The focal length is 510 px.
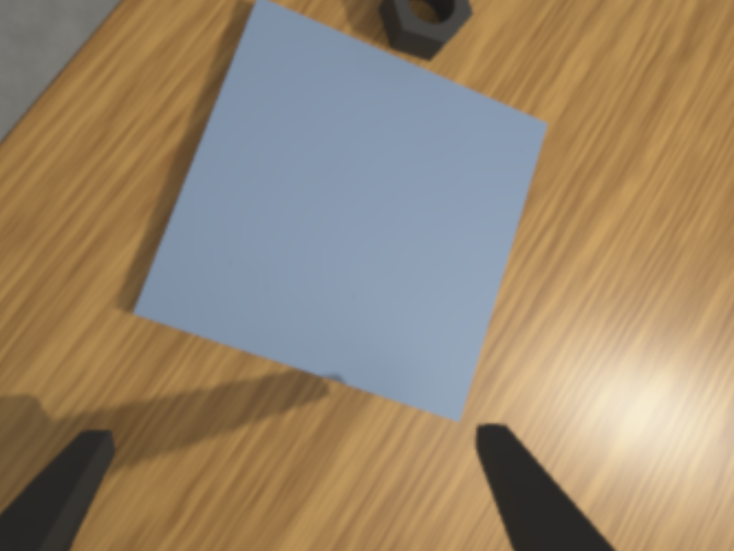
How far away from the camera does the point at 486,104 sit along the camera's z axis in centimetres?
17.9

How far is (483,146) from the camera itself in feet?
0.58

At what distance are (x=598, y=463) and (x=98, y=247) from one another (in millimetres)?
183

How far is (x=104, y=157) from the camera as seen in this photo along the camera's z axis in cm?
15.1

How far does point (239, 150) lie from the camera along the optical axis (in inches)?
6.15

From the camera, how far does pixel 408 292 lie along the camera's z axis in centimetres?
16.8

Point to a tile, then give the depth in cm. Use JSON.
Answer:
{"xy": [347, 214], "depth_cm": 16.4}

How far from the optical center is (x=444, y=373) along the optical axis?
0.17 metres

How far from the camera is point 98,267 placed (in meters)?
0.15

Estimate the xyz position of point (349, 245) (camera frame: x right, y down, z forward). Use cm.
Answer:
(-0.6, -1.0, 16.4)

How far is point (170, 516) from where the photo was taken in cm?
15.1

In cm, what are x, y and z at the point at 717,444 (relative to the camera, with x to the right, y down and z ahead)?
(12.9, 6.2, 20.2)
